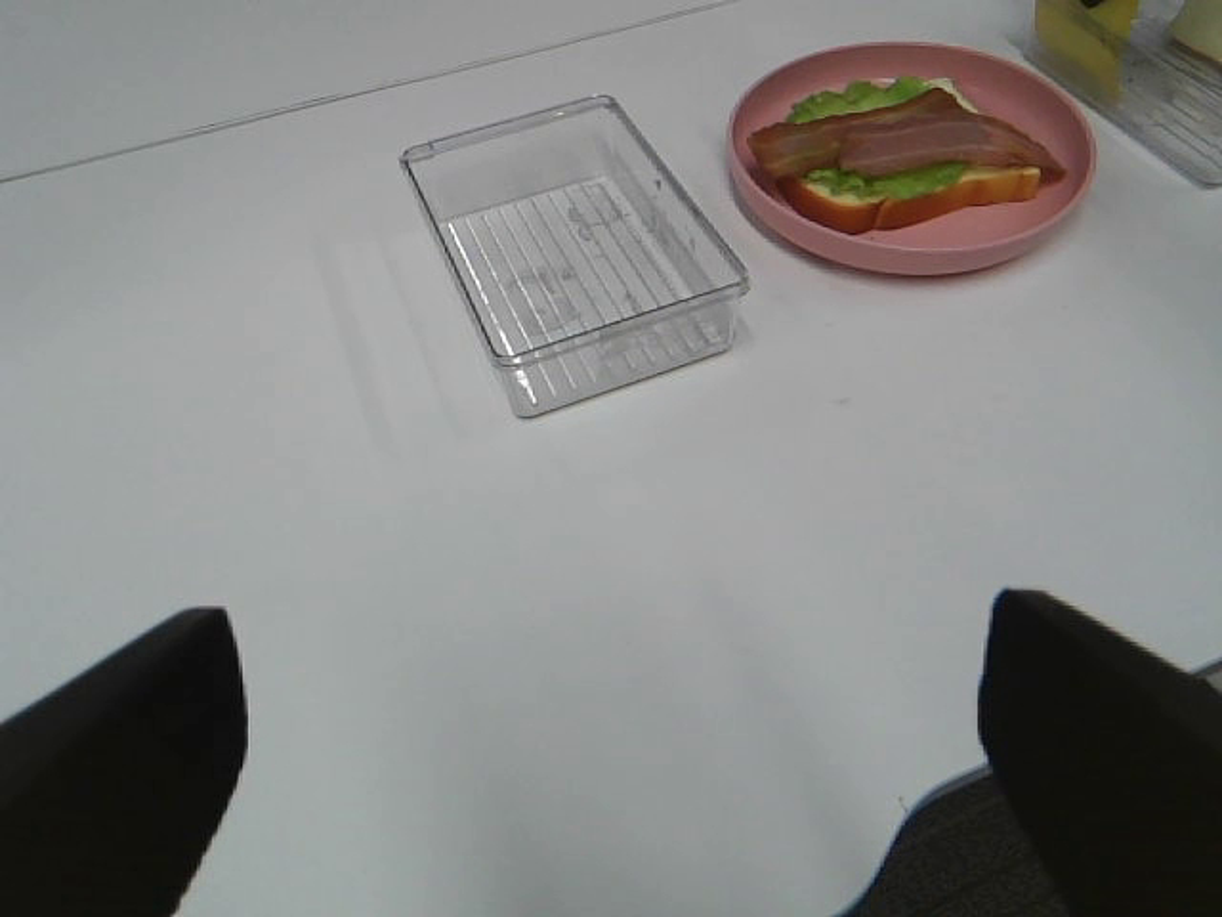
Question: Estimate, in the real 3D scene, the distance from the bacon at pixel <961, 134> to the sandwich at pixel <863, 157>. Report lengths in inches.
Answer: In the real scene, the bacon at pixel <961, 134> and the sandwich at pixel <863, 157> are separated by 2.3 inches, point to point.

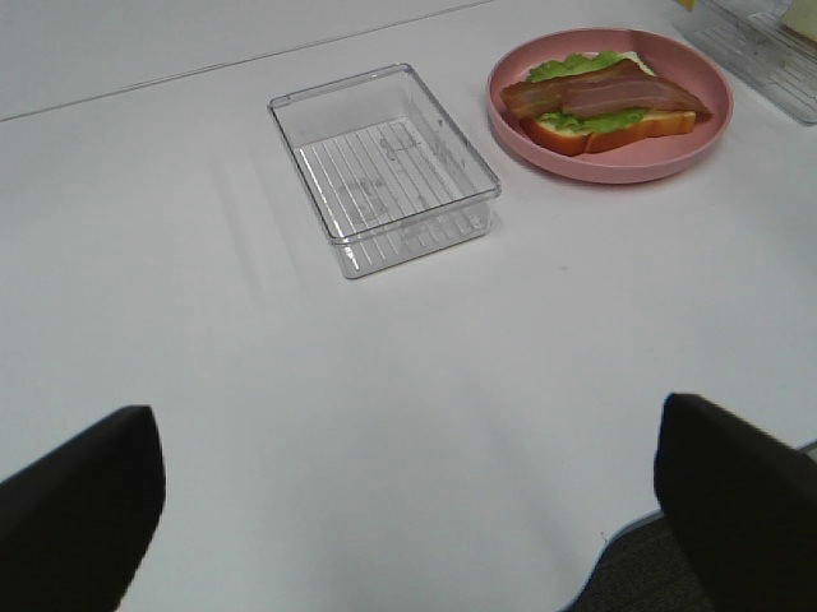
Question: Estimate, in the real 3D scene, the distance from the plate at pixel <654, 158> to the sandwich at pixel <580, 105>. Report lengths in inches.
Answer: In the real scene, the plate at pixel <654, 158> and the sandwich at pixel <580, 105> are separated by 3.0 inches, point to point.

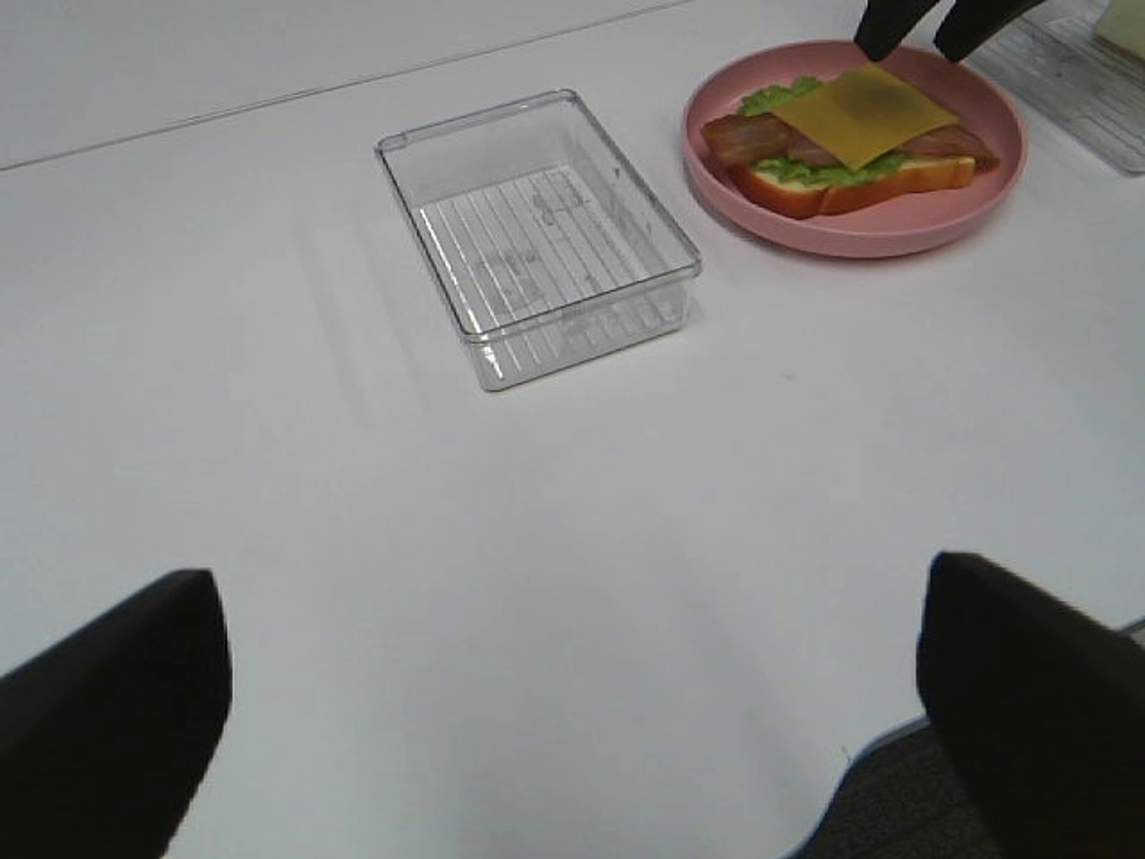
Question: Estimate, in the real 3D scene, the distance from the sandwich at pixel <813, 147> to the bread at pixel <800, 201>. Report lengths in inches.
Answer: In the real scene, the sandwich at pixel <813, 147> and the bread at pixel <800, 201> are separated by 1.4 inches, point to point.

